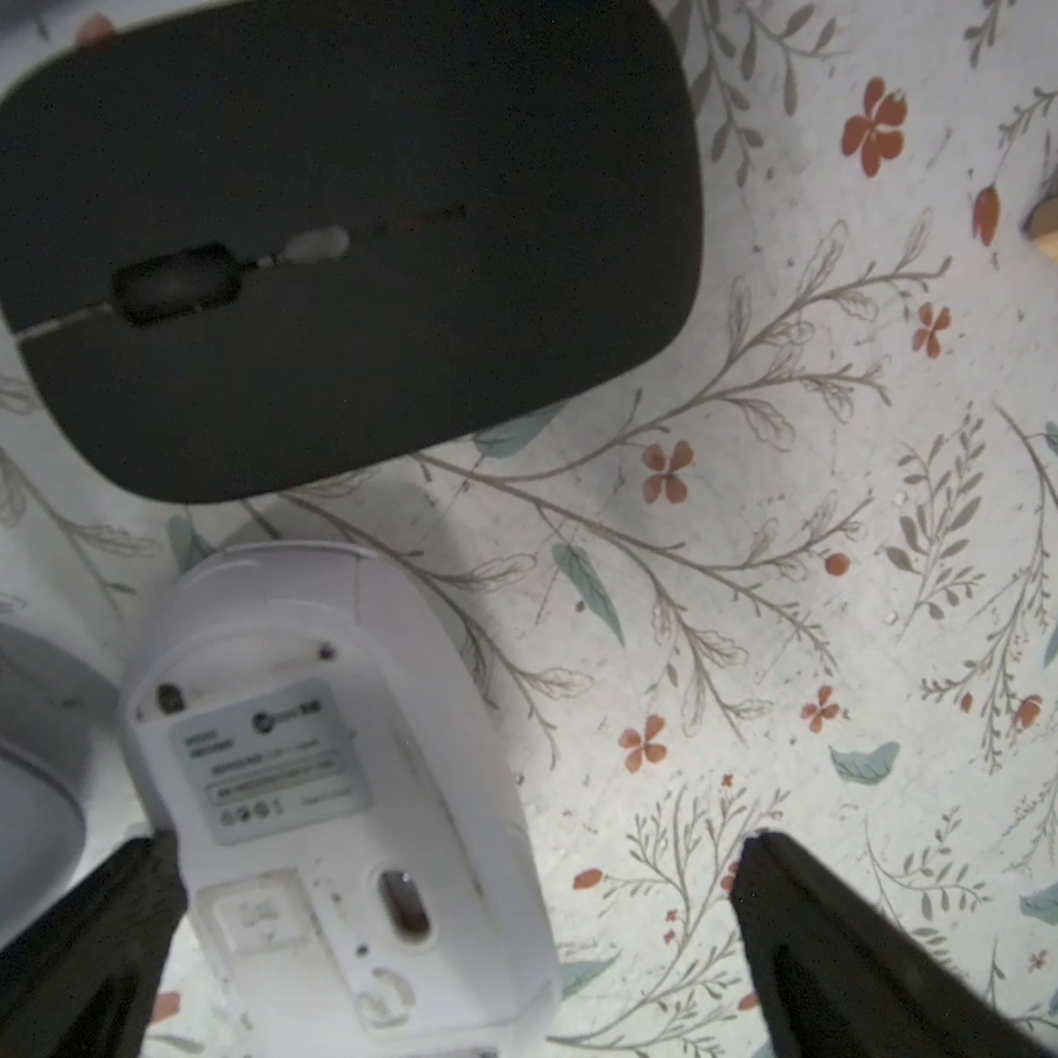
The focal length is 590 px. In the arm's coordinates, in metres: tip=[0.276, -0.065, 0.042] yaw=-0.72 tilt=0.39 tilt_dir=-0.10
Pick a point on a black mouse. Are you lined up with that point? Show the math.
Black mouse: at (336, 248)
Spot straight below the gripper: (449, 863)
Gap right in the image ≈ -0.013 m
Gap up in the image ≈ 0.087 m
Image right, in the arm's axes = (cos(yaw), sin(yaw)) = (cos(-0.72), sin(-0.72)) = (0.752, -0.659)
Image up, in the arm's axes = (-sin(yaw), cos(yaw)) = (0.659, 0.752)
Move = gap right × image right + gap up × image up = -0.013 × (0.752, -0.659) + 0.087 × (0.659, 0.752) = (0.048, 0.074) m
Target = tip + move = (0.276, -0.065) + (0.048, 0.074) = (0.324, 0.009) m
Length of the move = √(0.048² + 0.074²) = 0.088 m
Lined up (within 0.02 m)? 0.088 ≥ 0.02, so no
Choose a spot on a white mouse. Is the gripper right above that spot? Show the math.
White mouse: at (327, 787)
Spot straight below the gripper: (449, 863)
Gap right in the image ≈ -0.018 m
Gap up in the image ≈ 0.016 m
Image right, in the arm's axes = (cos(yaw), sin(yaw)) = (cos(-0.72), sin(-0.72)) = (0.752, -0.659)
Image up, in the arm's axes = (-sin(yaw), cos(yaw)) = (0.659, 0.752)
Move = gap right × image right + gap up × image up = -0.018 × (0.752, -0.659) + 0.016 × (0.659, 0.752) = (-0.003, 0.024) m
Target = tip + move = (0.276, -0.065) + (-0.003, 0.024) = (0.273, -0.041) m
Length of the move = √((-0.003)² + 0.024²) = 0.024 m
Lined up (within 0.02 m)? 0.024 ≥ 0.02, so no
